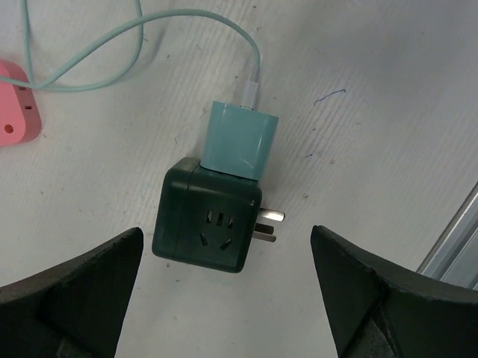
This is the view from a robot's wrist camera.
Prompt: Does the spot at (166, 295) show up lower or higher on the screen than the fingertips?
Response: lower

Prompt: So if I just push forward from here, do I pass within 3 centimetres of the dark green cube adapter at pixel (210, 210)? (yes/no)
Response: yes

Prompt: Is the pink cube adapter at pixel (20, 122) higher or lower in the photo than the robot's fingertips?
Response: higher

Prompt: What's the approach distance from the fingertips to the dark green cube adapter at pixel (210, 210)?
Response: 0.7 inches

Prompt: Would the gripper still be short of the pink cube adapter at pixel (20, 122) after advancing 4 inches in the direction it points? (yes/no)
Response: no

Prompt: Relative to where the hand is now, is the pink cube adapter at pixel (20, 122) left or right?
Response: left

